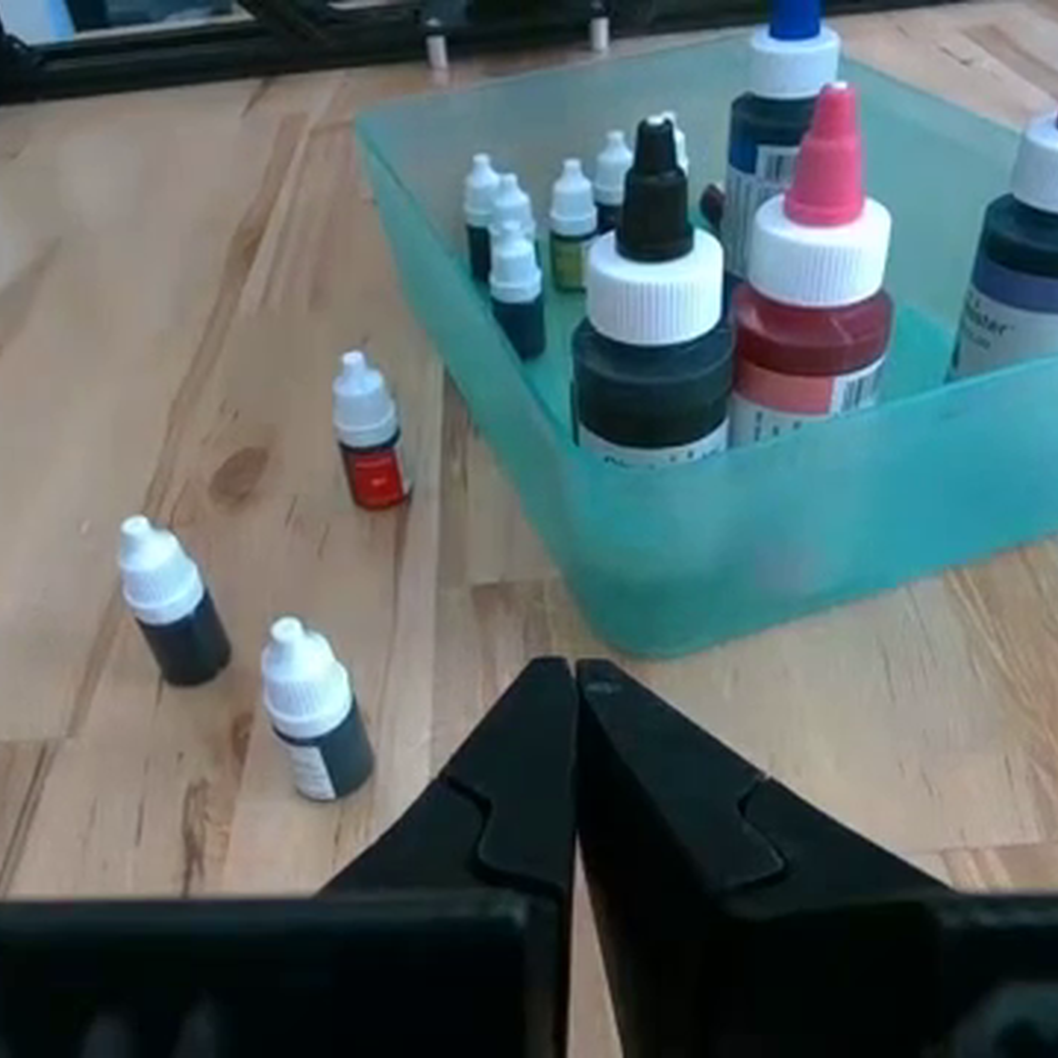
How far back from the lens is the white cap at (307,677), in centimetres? 19.6
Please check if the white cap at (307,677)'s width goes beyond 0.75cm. Yep
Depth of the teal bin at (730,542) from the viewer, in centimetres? 20.8
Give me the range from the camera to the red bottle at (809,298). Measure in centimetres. 19.5
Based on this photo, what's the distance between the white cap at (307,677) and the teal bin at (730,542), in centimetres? 9.4
